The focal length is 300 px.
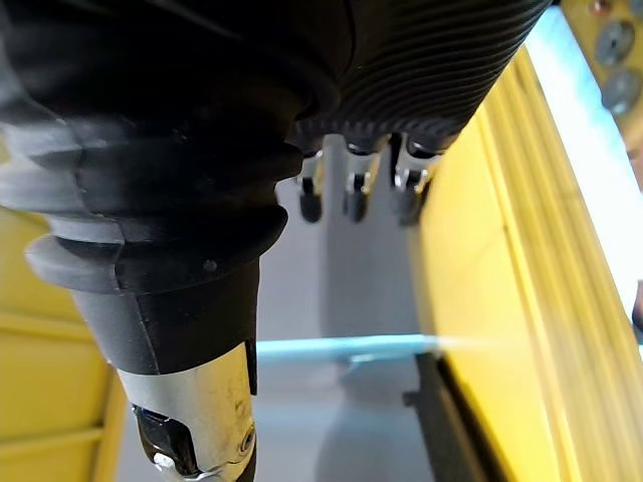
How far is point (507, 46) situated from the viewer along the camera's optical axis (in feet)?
0.250

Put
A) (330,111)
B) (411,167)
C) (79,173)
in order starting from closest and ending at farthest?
(79,173), (330,111), (411,167)

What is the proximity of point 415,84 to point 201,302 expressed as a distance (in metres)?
0.080

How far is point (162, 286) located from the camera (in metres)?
0.064

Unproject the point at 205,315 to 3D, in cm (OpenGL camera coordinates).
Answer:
(-2.7, -1.5, -7.5)

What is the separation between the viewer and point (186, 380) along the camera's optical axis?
0.083m

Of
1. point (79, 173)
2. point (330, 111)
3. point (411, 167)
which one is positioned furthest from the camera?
point (411, 167)

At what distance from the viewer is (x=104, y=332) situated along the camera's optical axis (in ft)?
0.244

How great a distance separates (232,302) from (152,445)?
57 millimetres

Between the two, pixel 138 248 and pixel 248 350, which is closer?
pixel 138 248

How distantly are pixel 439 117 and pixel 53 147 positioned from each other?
0.099 m

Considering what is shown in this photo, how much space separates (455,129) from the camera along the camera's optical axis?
103mm

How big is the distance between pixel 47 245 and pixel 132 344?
2.9 cm

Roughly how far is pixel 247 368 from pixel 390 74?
0.094 meters

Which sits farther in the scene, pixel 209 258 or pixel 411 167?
pixel 411 167

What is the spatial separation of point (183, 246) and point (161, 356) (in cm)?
3.3

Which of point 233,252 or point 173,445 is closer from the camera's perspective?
point 233,252

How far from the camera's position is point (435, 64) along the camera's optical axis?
7.6 cm

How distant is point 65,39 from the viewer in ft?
0.129

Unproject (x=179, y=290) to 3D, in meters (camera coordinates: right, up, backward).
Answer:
(-0.030, -0.008, -0.069)

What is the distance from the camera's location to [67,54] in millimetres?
40

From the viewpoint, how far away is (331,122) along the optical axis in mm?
102

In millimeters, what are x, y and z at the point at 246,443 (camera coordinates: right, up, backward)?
(-24, -69, -110)
